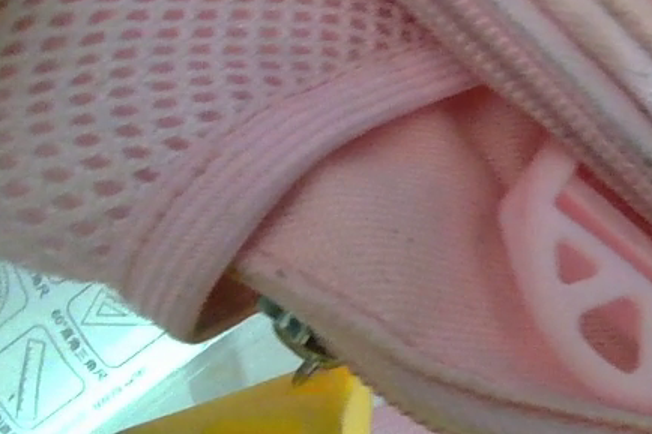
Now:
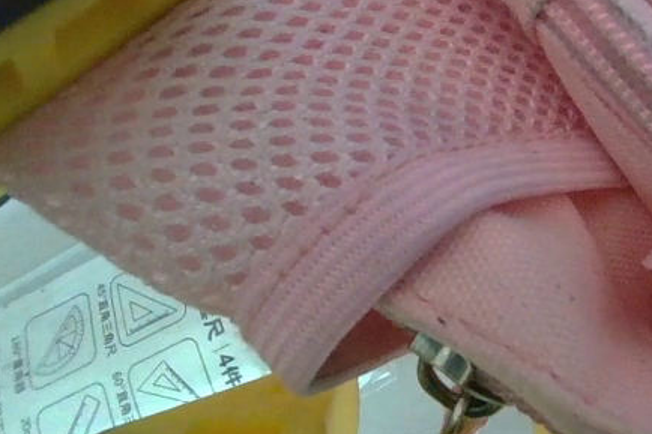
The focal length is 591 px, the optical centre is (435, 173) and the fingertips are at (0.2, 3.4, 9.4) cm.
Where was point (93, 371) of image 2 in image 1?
[30, 315]
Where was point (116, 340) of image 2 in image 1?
[45, 279]
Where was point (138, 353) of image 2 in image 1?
[73, 287]
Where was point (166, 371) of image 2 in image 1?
[106, 300]
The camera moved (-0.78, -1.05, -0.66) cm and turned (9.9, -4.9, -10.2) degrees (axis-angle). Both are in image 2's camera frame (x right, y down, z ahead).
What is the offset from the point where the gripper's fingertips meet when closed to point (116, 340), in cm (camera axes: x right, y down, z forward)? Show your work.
In image 1: (45, 279)
Lens distortion: small
Without the rotation = (45, 279) rotated by (-9.9, 4.9, 10.2) degrees = (80, 313)
Shift in x = 80 − 116 = -36 px
Pixels from centre = 80 − 435 = -355 px
Depth = (focal length × move right − pixels from centre × move ahead) / shift = (591 × (-0.78) − (-355) × (-0.66)) / (-36) = (-460.98 − 234.3) / (-36) = -695.28 / (-36) = 19.3 cm
Right of the camera = (x − centre x) × depth / focal length = (116 − 435) × 19.3 / 591 = -10.4 cm
Down from the camera = (y − centre y) × depth / focal length = (340 − 173) × 19.3 / 591 = 5.5 cm
Offset = (right, down, depth) − fingertips = (-10.4, 5.5, 19.3) − (0.2, 3.4, 9.4) = (-10.6, 2.1, 9.9) cm
If I closed now, would that point be between the fingertips? no
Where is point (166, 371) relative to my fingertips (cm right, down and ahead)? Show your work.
In image 1: (106, 300)
Lens distortion: small
Without the rotation = (106, 300) rotated by (-9.9, 4.9, 10.2) degrees = (131, 346)
Shift in x = 131 − 166 = -35 px
Pixels from centre = 131 − 435 = -304 px
Depth = (focal length × move right − pixels from centre × move ahead) / shift = (591 × (-0.78) − (-304) × (-0.66)) / (-35) = (-460.98 − 200.64) / (-35) = -661.62 / (-35) = 18.9 cm
Right of the camera = (x − centre x) × depth / focal length = (166 − 435) × 18.9 / 591 = -8.6 cm
Down from the camera = (y − centre y) × depth / focal length = (371 − 173) × 18.9 / 591 = 6.3 cm
Offset = (right, down, depth) − fingertips = (-8.6, 6.3, 18.9) − (0.2, 3.4, 9.4) = (-8.8, 2.9, 9.5) cm
If I closed now, would that point be between the fingertips? no
